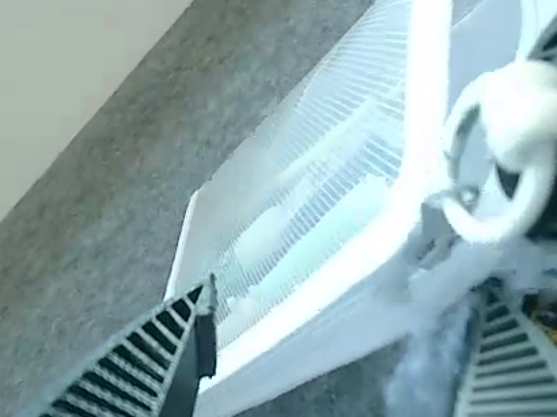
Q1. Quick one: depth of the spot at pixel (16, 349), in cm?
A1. 36.3

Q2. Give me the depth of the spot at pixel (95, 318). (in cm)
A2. 34.6

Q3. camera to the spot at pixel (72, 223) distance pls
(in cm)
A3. 41.8

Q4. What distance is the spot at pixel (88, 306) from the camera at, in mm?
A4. 356

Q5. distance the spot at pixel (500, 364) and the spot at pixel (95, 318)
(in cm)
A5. 29.0

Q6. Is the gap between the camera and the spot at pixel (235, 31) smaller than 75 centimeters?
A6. Yes

